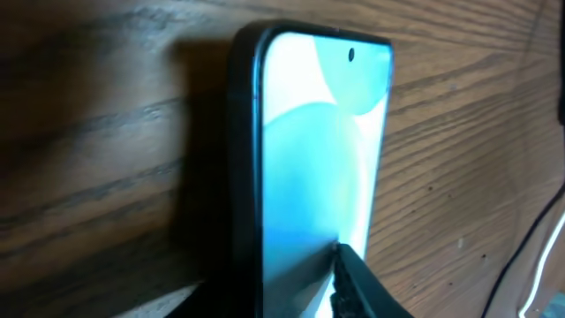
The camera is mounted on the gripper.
From fingertips to the phone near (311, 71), what's the distance (cm)?

About 6.1 cm

